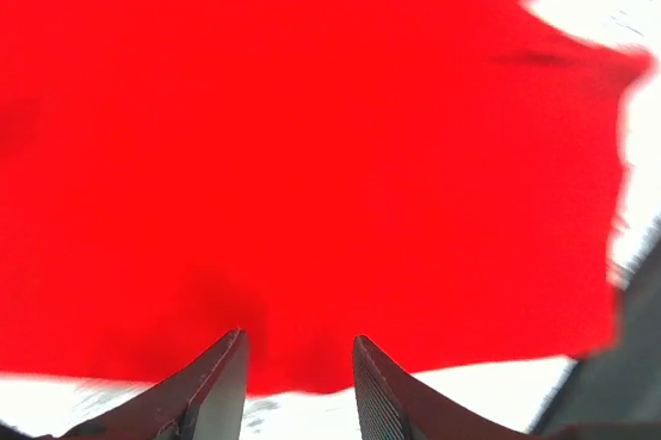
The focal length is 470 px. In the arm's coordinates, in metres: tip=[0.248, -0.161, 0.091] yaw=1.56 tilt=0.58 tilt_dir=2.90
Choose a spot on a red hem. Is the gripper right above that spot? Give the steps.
Red hem: at (298, 295)
Going straight down, the gripper lands at: (274, 276)
Gap right in the picture ~ 0.011 m
Gap up in the picture ~ -0.010 m
Picture right, in the arm's axes = (cos(yaw), sin(yaw)) = (cos(1.56), sin(1.56)) = (0.011, 1.000)
Picture up, in the arm's axes = (-sin(yaw), cos(yaw)) = (-1.000, 0.011)
Move = gap right * picture right + gap up * picture up = 0.011 * (0.011, 1.000) + (-0.010) * (-1.000, 0.011) = (0.010, 0.011) m
New position = tip + move = (0.248, -0.161) + (0.010, 0.011) = (0.258, -0.150) m
Distance to move = sqrt(0.010**2 + 0.011**2) = 0.015 m
Lined up (within 0.02 m)? 0.015 < 0.02, so yes
